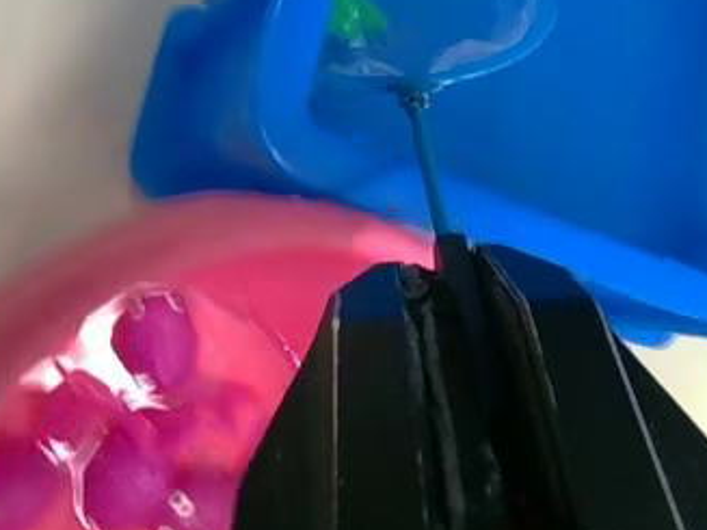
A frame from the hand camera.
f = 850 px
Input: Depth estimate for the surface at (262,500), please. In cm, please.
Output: 6
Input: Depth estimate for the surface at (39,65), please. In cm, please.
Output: 18
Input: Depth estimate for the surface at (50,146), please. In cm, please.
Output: 18
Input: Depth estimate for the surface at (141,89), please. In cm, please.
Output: 19
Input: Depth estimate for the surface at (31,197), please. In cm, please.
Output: 18
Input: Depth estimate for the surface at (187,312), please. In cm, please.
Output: 17
